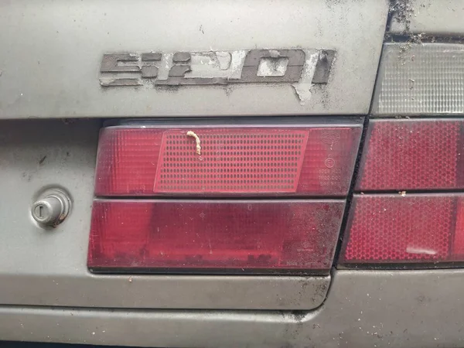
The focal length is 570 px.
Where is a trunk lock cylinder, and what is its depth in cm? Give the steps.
Location: (51, 207)
Edges: (35, 220), (67, 195)
Apparent size = √((67 − 35)² + (220 − 195)²) = 41 px
True size ≈ 3.2 cm
Depth = focal length × true size / apparent size = 570 × 3.2 / 41 = 44.5 cm
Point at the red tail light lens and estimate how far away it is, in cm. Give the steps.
Location: (227, 159)
Edges: (97, 162), (355, 157)
Apparent size = √((355 − 97)² + (162 − 157)²) = 258 px
True size ≈ 19.3 cm
Depth = focal length × true size / apparent size = 570 × 19.3 / 258 = 42.6 cm
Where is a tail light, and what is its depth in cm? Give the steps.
Location: (222, 176)
Edges: (94, 209), (347, 185)
Apparent size = √((347 − 94)² + (209 − 185)²) = 254 px
True size ≈ 19.2 cm
Depth = focal length × true size / apparent size = 570 × 19.2 / 254 = 43.1 cm
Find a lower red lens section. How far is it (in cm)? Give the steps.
Location: (213, 234)
Edges: (90, 237), (336, 234)
Apparent size = √((336 − 90)² + (237 − 234)²) = 246 px
True size ≈ 18.8 cm
Depth = focal length × true size / apparent size = 570 × 18.8 / 246 = 43.6 cm
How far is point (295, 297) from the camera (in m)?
0.443
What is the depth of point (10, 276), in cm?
45.7
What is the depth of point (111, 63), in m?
0.430
